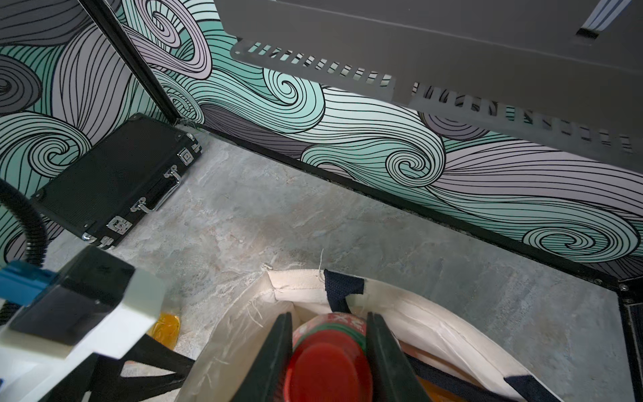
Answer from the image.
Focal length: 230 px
<question>Length of the straight line joining the black hard case at (114, 181) and the surface at (434, 226)? [centimetres] A rough figure will do.</question>
<answer>about 73 cm</answer>
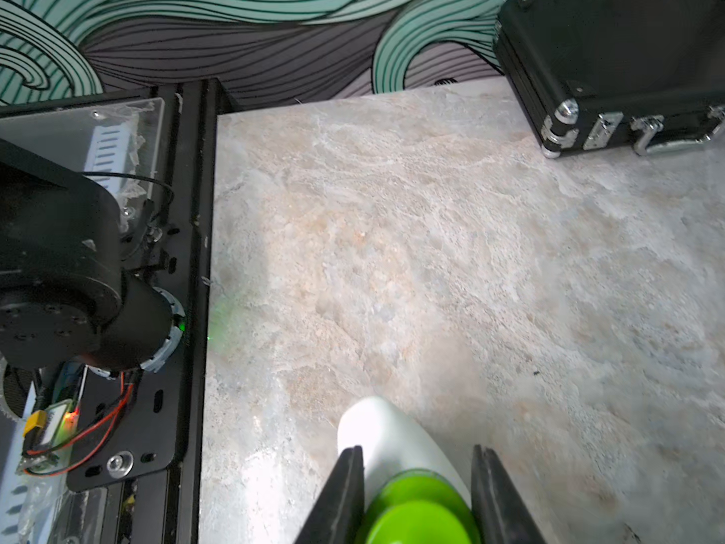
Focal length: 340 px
<question>Length of the straight line joining the surface at (284, 437) and the black hard case at (643, 56)? [centimetres] A rough figure will do.</question>
<answer>about 51 cm</answer>
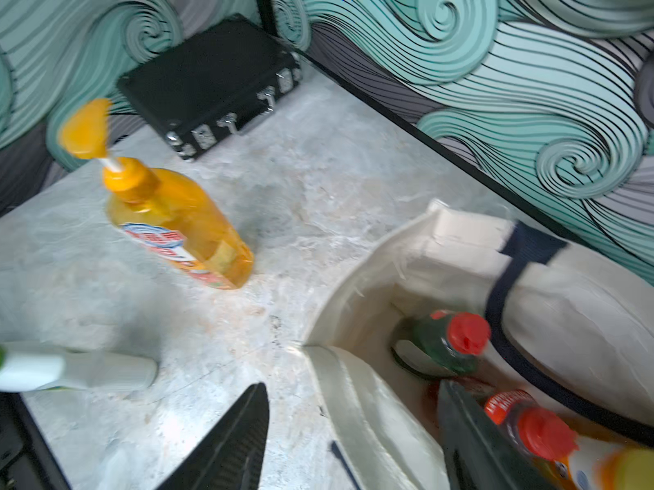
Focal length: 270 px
<question>Length of the straight line joining the surface at (126, 453) and the surface at (585, 382)? [centimetres] A rough figure will do.</question>
<answer>about 52 cm</answer>
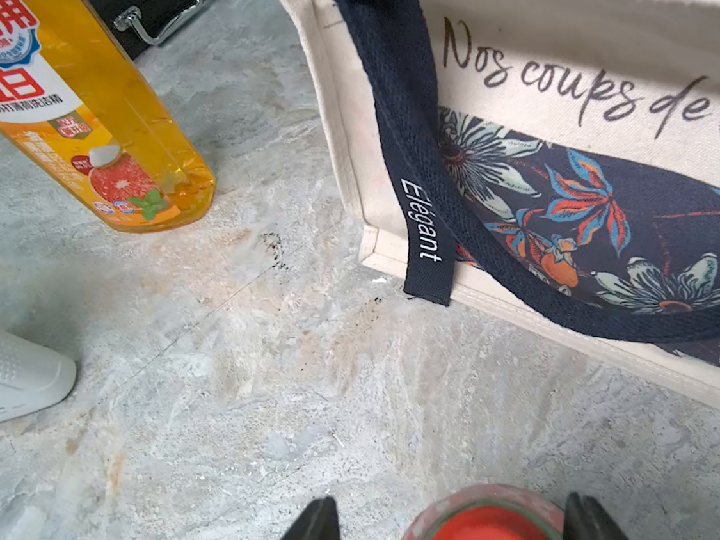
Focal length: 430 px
<question>Length of the straight line joining the marbled tabletop at (281, 394) and the surface at (712, 258)? [centimetres] A rough figure will do.</question>
<answer>about 28 cm</answer>
